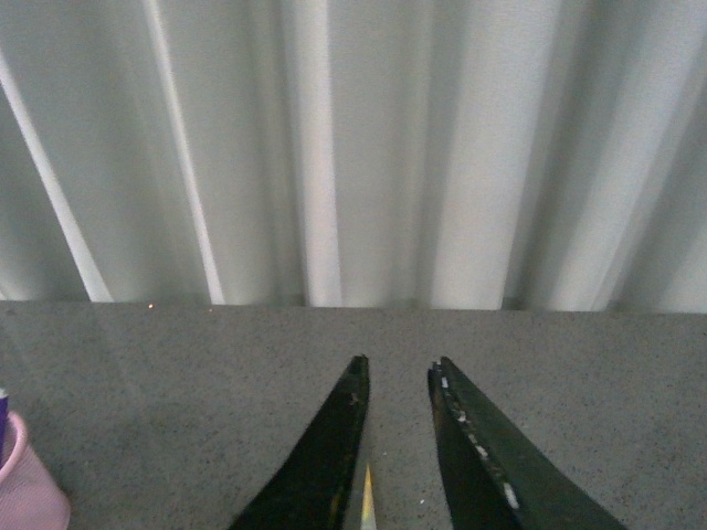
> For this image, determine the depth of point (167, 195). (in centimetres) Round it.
55 centimetres.
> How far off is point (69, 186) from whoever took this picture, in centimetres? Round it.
49 centimetres.
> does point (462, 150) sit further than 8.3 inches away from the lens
Yes.
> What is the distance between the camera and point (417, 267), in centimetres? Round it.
58 centimetres.
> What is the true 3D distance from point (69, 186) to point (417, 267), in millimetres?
423 millimetres.
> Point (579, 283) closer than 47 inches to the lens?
Yes.
